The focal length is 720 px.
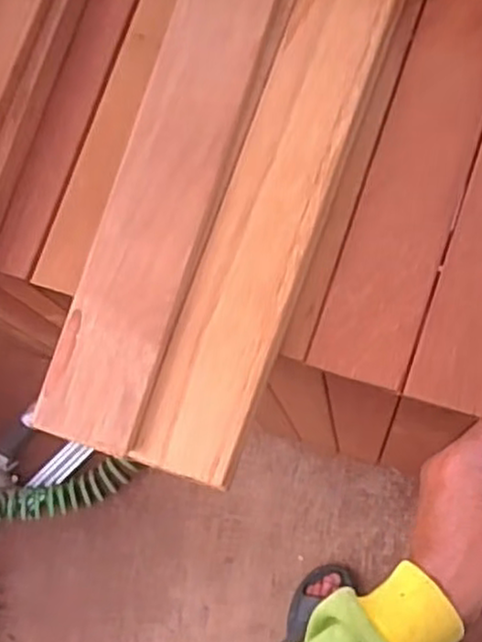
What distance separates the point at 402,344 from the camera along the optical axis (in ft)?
1.55

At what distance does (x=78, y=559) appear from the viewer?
1.29 metres

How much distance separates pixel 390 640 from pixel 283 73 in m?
0.37

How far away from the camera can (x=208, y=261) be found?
481 millimetres

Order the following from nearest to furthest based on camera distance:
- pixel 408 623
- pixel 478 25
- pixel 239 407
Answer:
pixel 408 623, pixel 239 407, pixel 478 25

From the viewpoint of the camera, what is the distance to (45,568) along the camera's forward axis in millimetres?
1296

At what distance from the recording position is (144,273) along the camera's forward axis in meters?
0.48

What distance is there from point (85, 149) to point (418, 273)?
0.25 meters

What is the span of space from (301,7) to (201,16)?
67 mm

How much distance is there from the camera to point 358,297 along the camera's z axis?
1.594 feet

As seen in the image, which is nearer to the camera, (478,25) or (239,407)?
(239,407)

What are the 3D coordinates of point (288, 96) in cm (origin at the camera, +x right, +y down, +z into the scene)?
(3.4, -14.6, 50.6)

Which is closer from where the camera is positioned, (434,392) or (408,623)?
(408,623)

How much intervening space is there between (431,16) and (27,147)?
300mm

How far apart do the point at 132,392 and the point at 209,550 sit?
2.911 ft

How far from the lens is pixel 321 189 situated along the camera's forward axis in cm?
48.5

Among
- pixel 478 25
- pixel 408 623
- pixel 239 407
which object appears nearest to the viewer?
pixel 408 623

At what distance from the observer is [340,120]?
19.56 inches

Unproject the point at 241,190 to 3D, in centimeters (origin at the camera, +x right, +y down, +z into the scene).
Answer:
(0.2, -8.2, 49.0)

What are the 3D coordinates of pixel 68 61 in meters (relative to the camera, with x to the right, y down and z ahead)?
(-0.122, -0.182, 0.565)

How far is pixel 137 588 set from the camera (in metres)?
1.27

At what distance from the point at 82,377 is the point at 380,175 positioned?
0.24 meters
